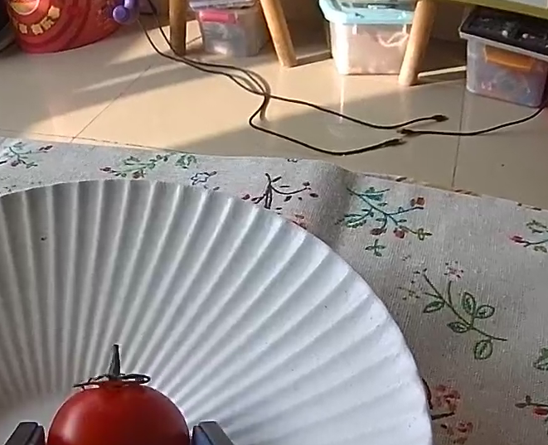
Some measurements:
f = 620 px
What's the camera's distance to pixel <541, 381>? ~7.7 inches.
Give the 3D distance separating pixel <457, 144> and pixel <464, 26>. ~8.0 inches.
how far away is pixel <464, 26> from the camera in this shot ~37.4 inches.
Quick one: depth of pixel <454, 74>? ~42.3 inches.
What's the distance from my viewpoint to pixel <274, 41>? ~43.2 inches.
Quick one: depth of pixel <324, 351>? ~6.7 inches.
